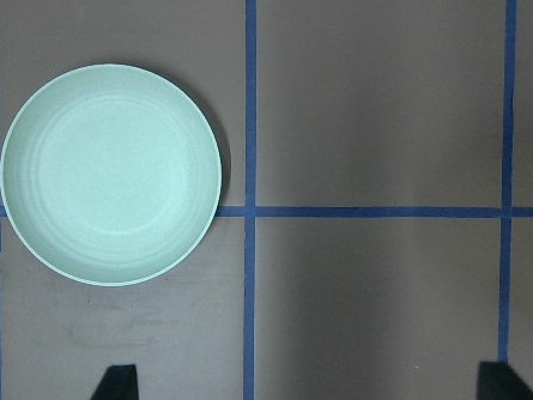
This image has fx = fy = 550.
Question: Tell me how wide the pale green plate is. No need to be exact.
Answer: 20 centimeters.

